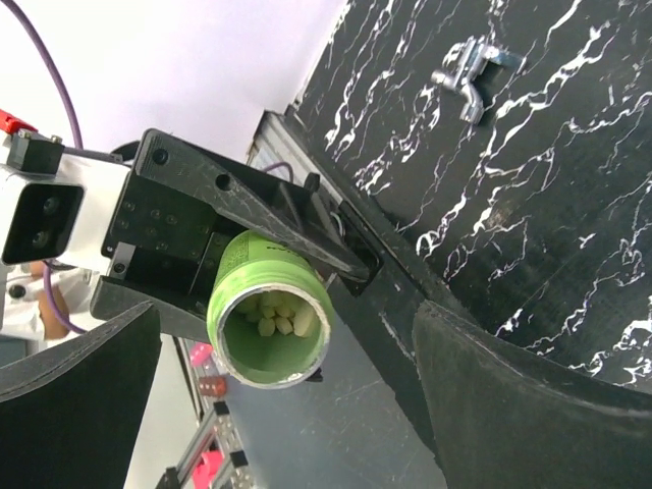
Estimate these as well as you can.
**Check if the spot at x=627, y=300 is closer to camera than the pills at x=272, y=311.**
no

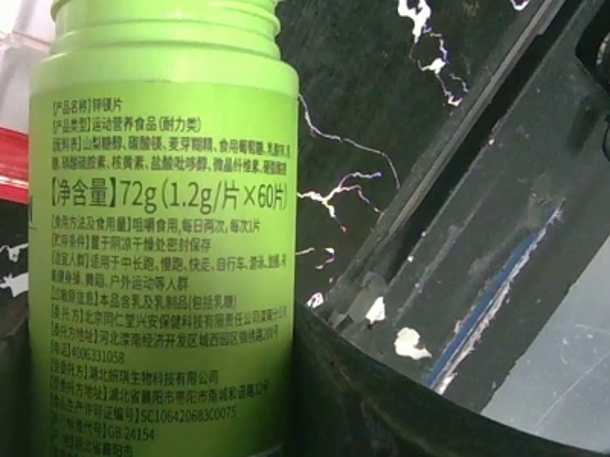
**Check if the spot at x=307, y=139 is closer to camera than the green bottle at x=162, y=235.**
no

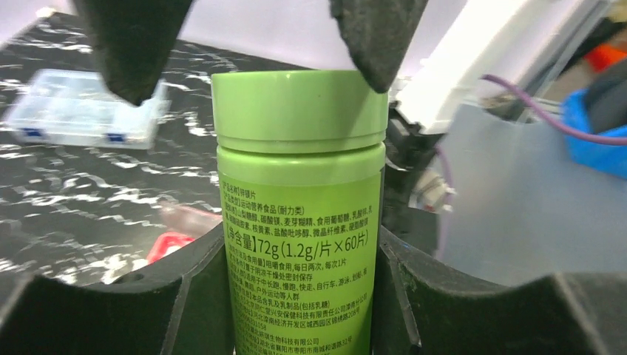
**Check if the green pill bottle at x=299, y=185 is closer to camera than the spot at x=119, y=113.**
yes

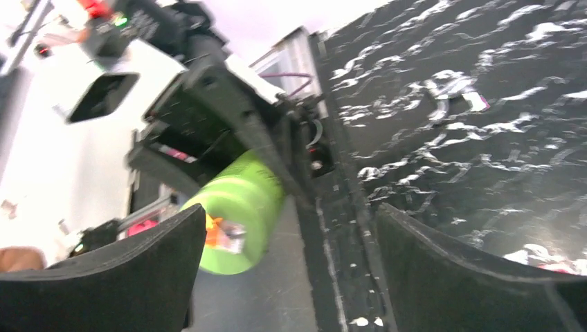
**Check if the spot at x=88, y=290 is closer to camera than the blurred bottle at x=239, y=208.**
yes

